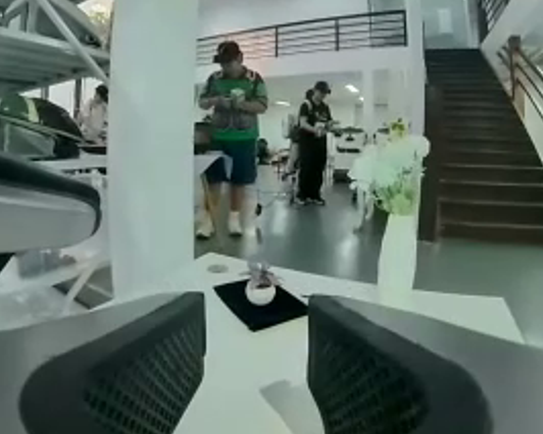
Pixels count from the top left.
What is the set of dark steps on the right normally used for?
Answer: It is used for walking up or down between floors.
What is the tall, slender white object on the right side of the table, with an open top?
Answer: A vase holding flowers
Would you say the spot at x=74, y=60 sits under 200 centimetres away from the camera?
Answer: Yes
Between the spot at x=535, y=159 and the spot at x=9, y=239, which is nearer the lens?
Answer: The spot at x=9, y=239
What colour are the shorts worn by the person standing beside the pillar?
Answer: Dark blue
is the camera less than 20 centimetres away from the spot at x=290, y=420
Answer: No
